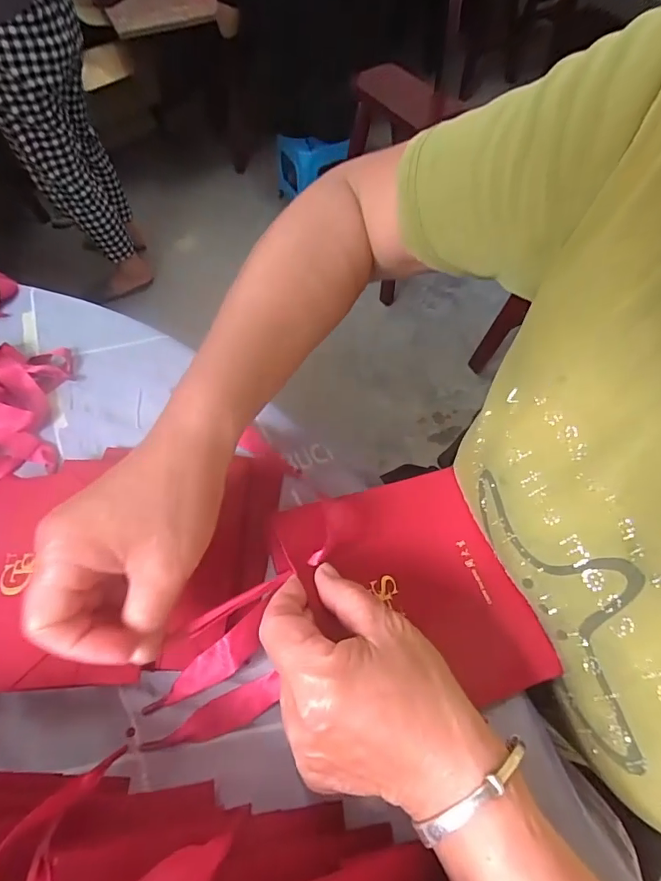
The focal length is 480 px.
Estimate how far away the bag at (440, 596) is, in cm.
28.1
